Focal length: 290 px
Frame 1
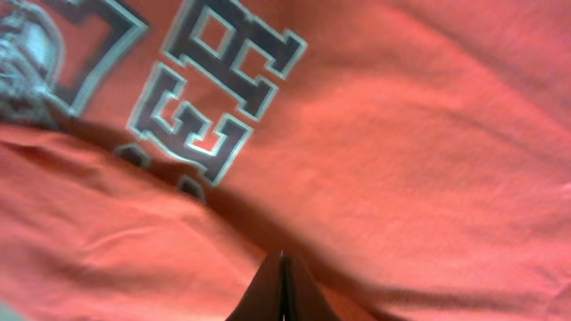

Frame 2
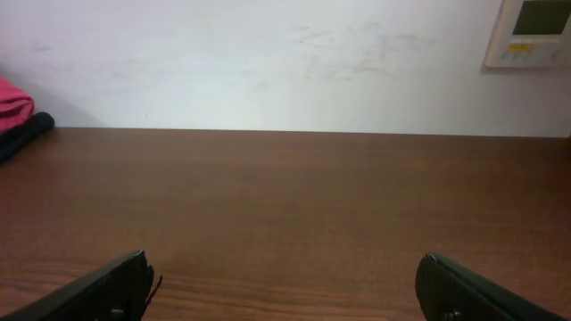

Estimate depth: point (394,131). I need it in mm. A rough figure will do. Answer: 611 mm
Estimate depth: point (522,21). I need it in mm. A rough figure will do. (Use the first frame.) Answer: 106 mm
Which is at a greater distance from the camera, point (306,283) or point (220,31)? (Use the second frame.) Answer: Point (220,31)
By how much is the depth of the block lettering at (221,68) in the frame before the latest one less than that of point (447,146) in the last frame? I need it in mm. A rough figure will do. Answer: 434 mm
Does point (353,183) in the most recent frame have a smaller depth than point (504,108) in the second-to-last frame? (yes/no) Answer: No
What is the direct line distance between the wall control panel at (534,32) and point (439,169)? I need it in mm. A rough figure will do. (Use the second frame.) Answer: 286 mm
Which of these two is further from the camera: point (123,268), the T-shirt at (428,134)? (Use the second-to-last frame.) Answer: Point (123,268)
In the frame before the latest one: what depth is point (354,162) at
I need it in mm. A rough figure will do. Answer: 126 mm
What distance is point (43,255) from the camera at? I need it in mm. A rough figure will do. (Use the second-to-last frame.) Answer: 150 mm
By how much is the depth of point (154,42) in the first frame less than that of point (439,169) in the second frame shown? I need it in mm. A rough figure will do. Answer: 360 mm
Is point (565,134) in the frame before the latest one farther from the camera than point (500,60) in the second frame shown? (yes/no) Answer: No
